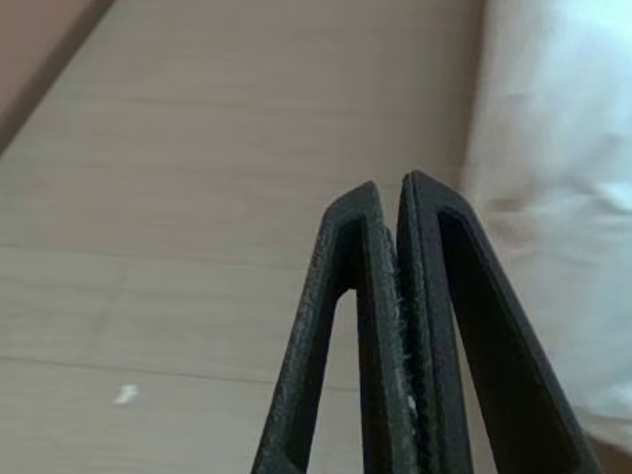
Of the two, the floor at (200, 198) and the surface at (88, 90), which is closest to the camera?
The nearer one is the floor at (200, 198).
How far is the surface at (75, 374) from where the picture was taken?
3 feet.
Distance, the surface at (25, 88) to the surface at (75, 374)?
I'd say 2 feet.
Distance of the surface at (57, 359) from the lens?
I'd estimate 3 feet.
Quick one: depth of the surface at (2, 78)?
Somewhere near 5 feet.
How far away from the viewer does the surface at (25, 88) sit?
5 feet.
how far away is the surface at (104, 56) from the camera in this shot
It's 5 feet away.
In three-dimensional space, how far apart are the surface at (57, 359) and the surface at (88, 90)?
Looks like 2 feet.
